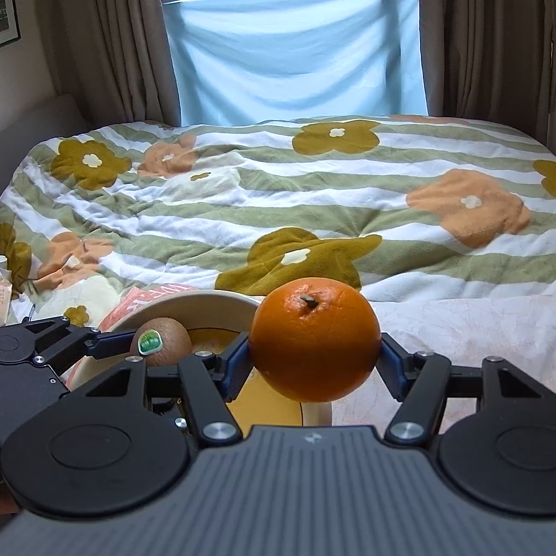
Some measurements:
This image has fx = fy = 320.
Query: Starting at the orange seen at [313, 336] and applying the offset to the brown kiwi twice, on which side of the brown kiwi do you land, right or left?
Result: left
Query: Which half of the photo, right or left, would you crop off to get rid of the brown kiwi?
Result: left
